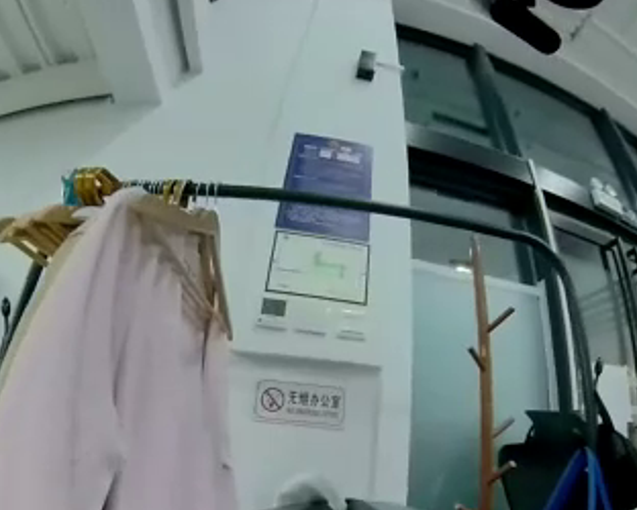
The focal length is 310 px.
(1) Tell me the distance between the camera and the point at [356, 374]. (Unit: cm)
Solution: About 80.7 centimetres.
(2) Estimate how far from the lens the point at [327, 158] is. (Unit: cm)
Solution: Approximately 117.4 centimetres.
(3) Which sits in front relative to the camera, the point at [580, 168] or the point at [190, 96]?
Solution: The point at [190, 96] sits closer.
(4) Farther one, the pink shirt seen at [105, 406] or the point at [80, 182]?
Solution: It's the point at [80, 182].
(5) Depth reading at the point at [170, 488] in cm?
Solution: Depth: 26.8 centimetres.
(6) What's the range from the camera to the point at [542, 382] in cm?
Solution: Somewhere near 121.2 centimetres.
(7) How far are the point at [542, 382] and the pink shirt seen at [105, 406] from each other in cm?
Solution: Just about 169.2 centimetres.
